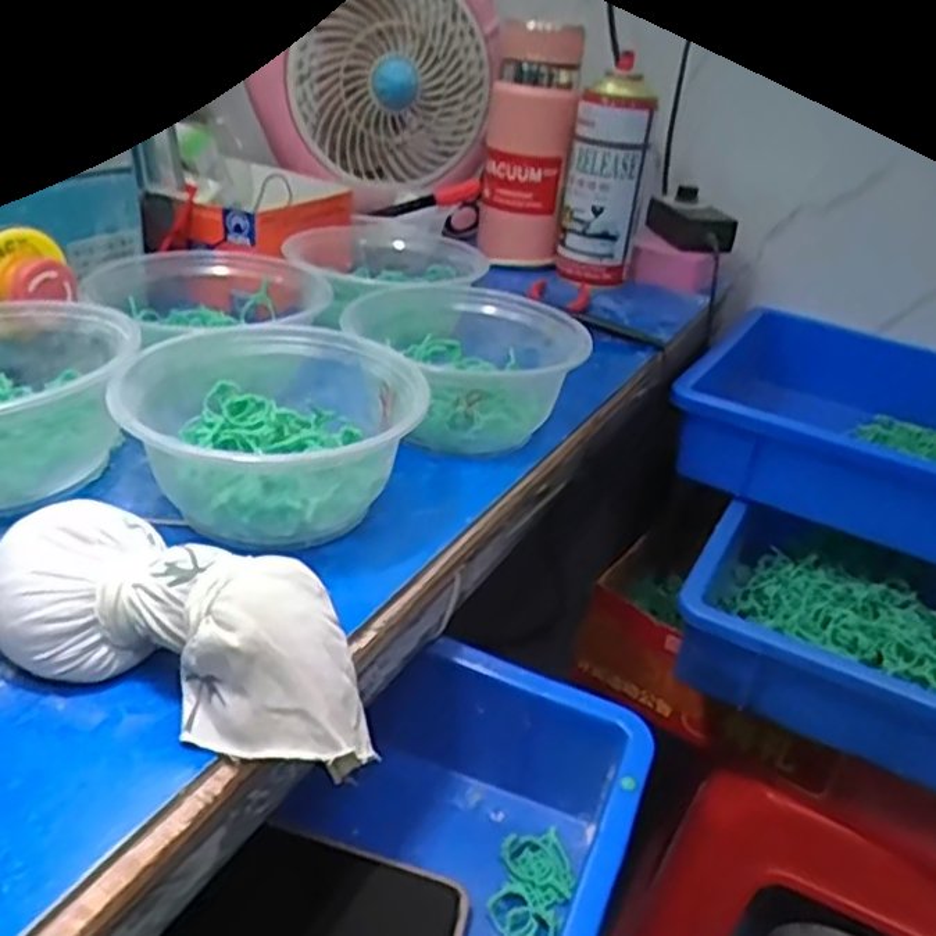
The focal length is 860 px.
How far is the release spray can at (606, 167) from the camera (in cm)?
73.2
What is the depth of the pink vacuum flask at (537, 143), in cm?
74.8
